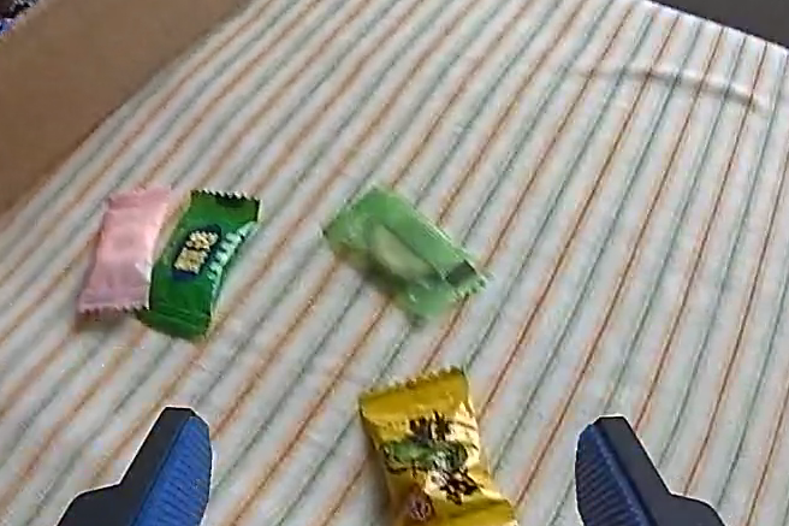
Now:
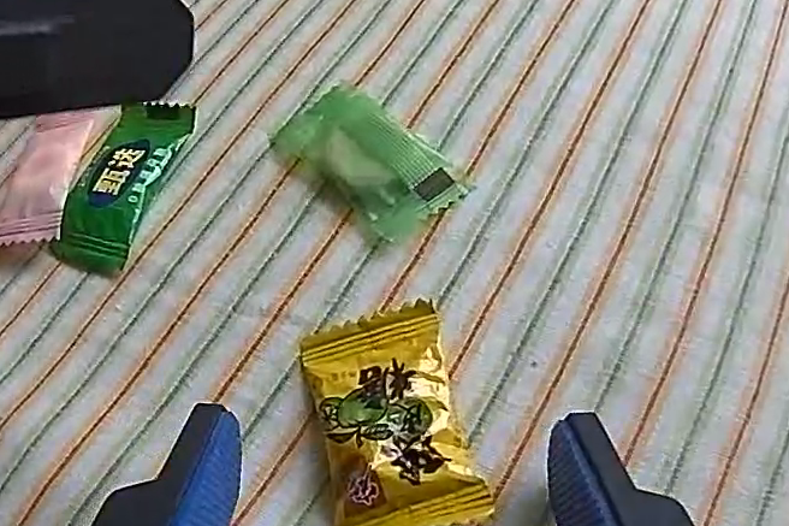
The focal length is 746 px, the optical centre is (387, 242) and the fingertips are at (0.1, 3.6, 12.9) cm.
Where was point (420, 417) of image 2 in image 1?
[458, 455]
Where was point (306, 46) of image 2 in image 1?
[347, 149]
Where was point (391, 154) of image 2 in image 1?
[425, 248]
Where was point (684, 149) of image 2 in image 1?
[655, 247]
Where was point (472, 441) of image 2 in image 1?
[495, 472]
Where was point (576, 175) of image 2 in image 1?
[571, 267]
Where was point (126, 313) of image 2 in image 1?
[211, 371]
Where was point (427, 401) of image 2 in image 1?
[463, 442]
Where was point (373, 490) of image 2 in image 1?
[426, 509]
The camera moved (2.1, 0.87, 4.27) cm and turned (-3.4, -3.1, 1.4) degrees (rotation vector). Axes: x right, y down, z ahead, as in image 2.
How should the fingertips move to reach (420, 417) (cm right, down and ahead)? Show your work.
Same point in image 1: (458, 455)
Lens distortion: small
Corrected for the turn = (458, 455) rotated by (3.4, 3.1, -1.4) degrees = (502, 407)
Shift in x = 502 - 420 = 82 px
Pixels from centre = 502 - 387 = 115 px
Depth = (focal length * move right - pixels from centre * move ahead) / shift = (746 * 2.1 - 115 * 4.27) / 82 = (1566.6 - 491.05) / 82 = 1075.55 / 82 = 13.1 cm
Right of the camera = (x - centre x) * depth / focal length = (420 - 387) * 13.1 / 746 = 0.6 cm
Down from the camera = (y - centre y) * depth / focal length = (417 - 242) * 13.1 / 746 = 3.1 cm
From the fingertips = (right, down, depth) - fingertips = (0.6, 3.1, 13.1) - (0.1, 3.6, 12.9) = (0.5, -0.5, 0.2) cm
Would closing now pinch that exact spot? yes
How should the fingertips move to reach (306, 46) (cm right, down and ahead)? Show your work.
Same point in image 1: (347, 149)
Lens distortion: small
Corrected for the turn = (347, 149) rotated by (3.4, 3.1, -1.4) degrees = (384, 104)
Shift in x = 384 - 306 = 78 px
Pixels from centre = 384 - 387 = -3 px
Depth = (focal length * move right - pixels from centre * move ahead) / shift = (746 * 2.1 - (-3) * 4.27) / 78 = (1566.6 - (-12.81)) / 78 = 1579.41 / 78 = 20.2 cm
Right of the camera ≈ -2.3 cm
Down from the camera ≈ -5.5 cm
From the fingertips = (right, down, depth) - fingertips = (-2.3, -5.5, 20.2) - (0.1, 3.6, 12.9) = (-2.4, -9.1, 7.3) cm
Would closing now pinch that exact spot? no
